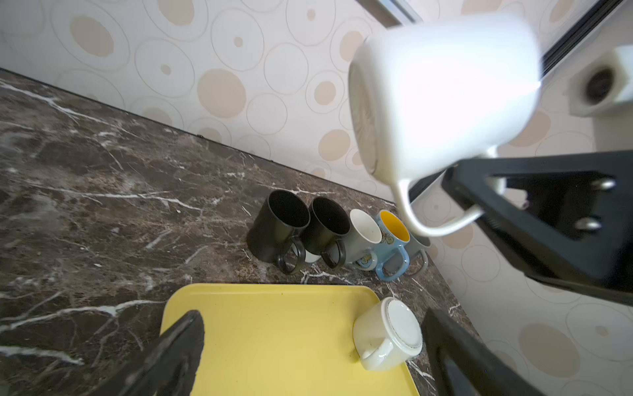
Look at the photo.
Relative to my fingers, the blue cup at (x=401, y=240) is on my right.
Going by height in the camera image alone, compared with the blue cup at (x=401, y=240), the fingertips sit lower.
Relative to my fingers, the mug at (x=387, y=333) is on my right.
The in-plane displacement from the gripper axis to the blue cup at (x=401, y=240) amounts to 19cm right and 19cm down.
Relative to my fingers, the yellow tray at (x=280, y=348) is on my left.
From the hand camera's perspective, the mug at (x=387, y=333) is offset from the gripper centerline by 23cm down.
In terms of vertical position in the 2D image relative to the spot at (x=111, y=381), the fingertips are further up.
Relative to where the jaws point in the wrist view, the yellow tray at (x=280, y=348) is 23cm down.
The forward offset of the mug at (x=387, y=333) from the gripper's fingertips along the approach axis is 15cm.
